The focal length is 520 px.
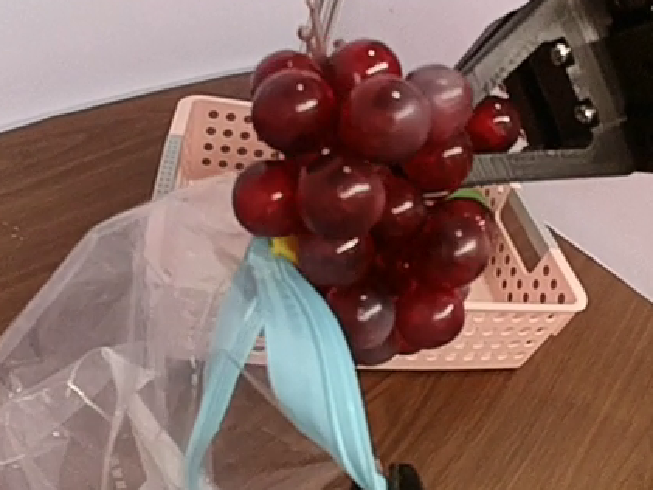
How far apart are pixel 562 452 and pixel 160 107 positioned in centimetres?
50.9

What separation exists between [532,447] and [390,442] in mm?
108

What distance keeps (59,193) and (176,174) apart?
0.484ft

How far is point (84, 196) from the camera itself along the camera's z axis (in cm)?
41.2

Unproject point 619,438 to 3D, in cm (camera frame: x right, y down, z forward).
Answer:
(23.0, 15.9, 35.3)

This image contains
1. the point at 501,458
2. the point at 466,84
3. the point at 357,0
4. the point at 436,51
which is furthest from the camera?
the point at 357,0

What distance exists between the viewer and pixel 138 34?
532 mm

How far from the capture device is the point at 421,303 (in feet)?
0.450

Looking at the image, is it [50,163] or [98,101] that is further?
[98,101]

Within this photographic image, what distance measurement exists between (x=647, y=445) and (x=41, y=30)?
2.205 feet

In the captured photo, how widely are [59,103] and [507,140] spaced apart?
50.9cm

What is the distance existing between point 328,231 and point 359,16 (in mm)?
678

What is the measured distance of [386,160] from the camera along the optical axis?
116mm

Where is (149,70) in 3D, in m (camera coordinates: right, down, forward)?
(-0.213, -0.203, 0.573)

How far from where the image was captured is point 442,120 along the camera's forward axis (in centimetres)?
12.4

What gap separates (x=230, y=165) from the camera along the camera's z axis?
452 millimetres

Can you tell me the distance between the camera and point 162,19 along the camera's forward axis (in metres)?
0.542

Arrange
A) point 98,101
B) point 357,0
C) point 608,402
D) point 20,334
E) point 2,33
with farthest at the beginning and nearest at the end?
point 357,0
point 98,101
point 2,33
point 608,402
point 20,334

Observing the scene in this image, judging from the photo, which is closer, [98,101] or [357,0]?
[98,101]

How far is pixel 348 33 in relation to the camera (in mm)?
731

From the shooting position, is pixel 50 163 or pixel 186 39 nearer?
pixel 50 163

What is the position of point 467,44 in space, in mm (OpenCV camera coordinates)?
(177, -256, 613)

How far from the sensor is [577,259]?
20.92 inches
